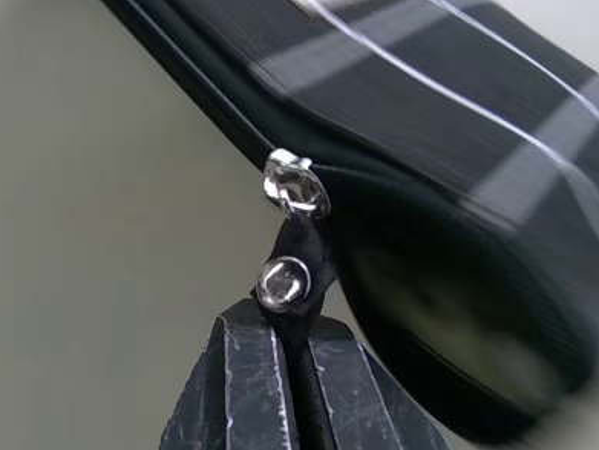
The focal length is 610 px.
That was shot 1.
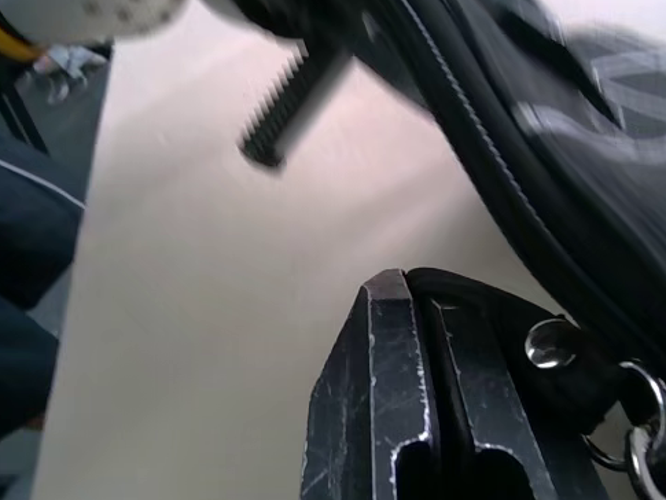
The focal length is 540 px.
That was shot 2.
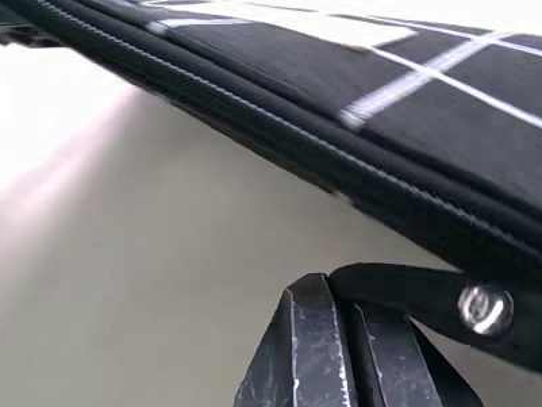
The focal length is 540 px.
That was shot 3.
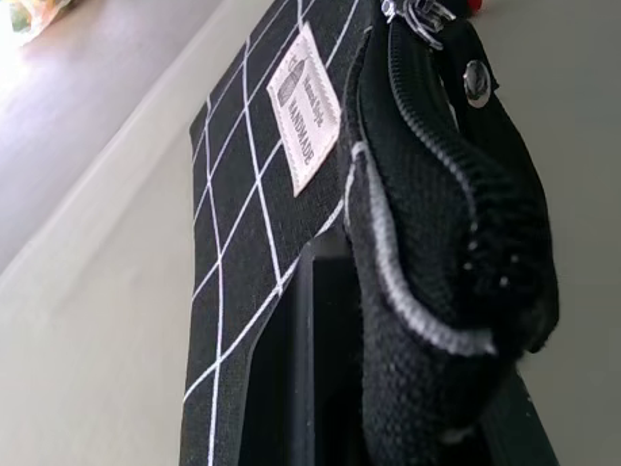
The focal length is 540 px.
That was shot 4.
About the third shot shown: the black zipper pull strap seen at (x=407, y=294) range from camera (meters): 0.074
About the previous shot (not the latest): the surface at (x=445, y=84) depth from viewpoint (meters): 0.089
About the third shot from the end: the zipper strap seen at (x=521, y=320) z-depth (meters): 0.071
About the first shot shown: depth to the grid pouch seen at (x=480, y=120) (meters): 0.126
